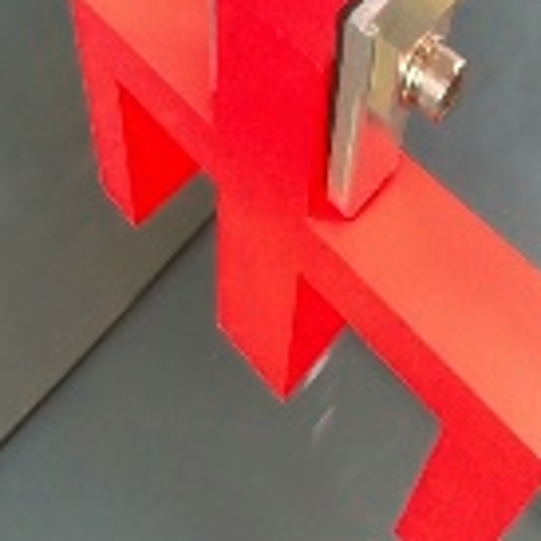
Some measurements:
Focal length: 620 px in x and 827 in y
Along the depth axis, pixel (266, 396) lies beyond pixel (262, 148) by 0.27 m.
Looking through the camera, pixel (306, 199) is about 0.14 m away.
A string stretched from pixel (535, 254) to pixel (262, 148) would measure 0.29 m.
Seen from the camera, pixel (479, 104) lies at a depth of 0.40 m.
